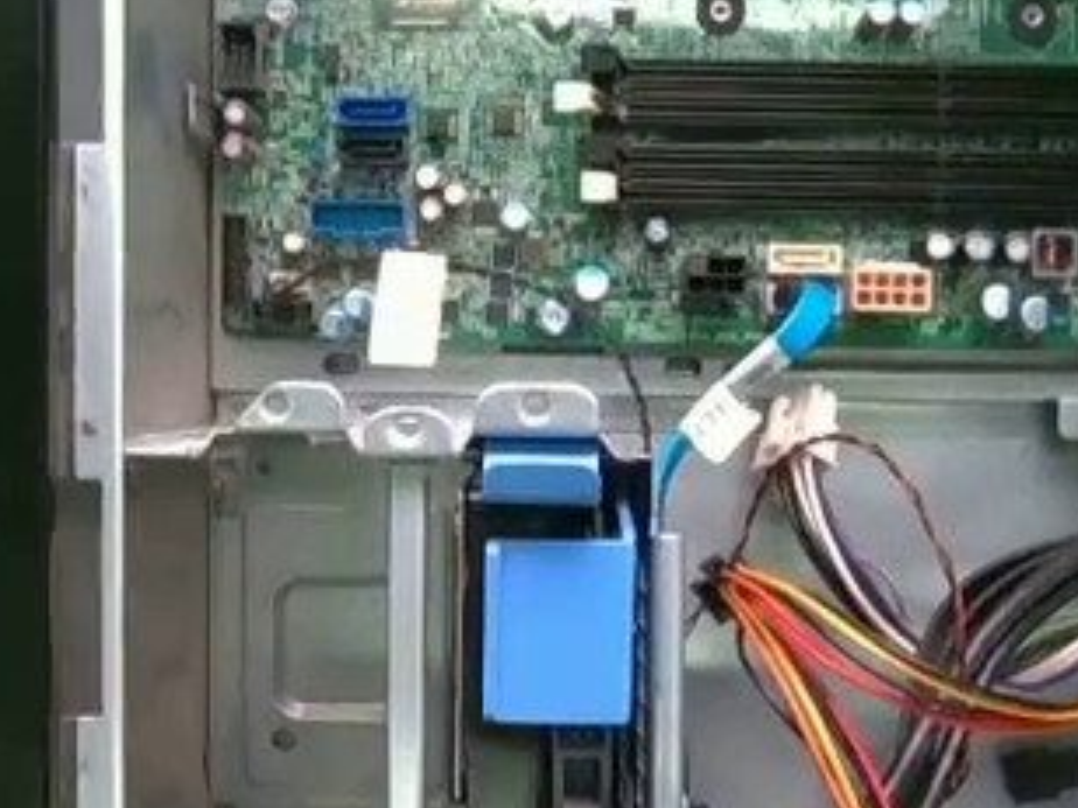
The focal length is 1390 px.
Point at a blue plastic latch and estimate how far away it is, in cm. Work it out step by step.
Pixel: (558, 596)
Opposite edges: (560, 540), (560, 725)
Apparent size = 725 - 540 = 185 px
Actual size ~ 2.6 cm
Distance from the camera = focal length * actual size / apparent size = 1390 * 2.6 / 185 = 19.5 cm
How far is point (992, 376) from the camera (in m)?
0.34
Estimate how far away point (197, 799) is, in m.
0.33
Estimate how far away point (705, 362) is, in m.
0.34
